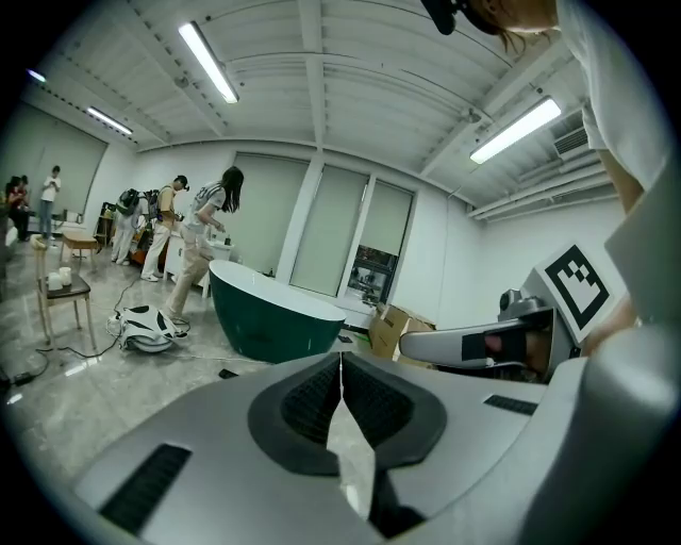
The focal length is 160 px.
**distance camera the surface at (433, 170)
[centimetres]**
~217.5 cm.

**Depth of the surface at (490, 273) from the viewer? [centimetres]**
~223.8 cm.

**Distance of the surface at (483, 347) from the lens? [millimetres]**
~89 mm.

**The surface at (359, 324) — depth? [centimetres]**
~251.6 cm.

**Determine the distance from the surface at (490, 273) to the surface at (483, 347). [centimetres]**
~333.4 cm.

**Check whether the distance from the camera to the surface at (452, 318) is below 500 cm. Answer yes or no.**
Yes.

